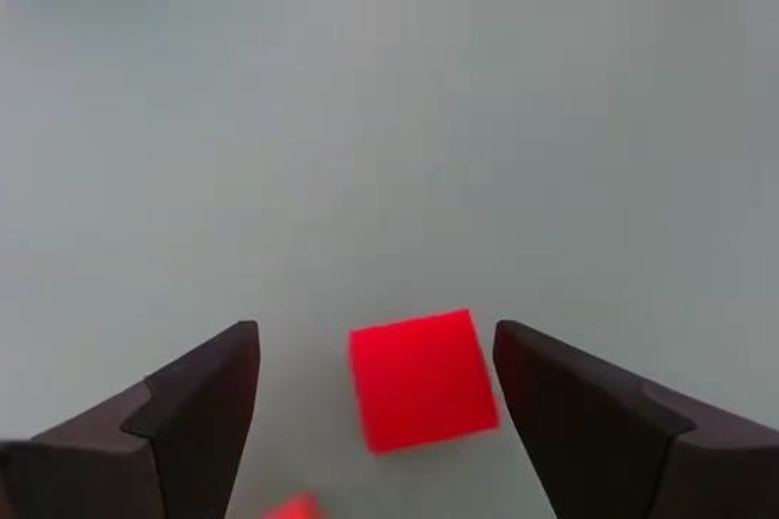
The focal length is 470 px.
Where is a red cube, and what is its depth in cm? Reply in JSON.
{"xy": [424, 381], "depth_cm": 10.6}
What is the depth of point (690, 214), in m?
0.150
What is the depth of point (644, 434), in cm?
6.1
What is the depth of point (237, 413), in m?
0.091
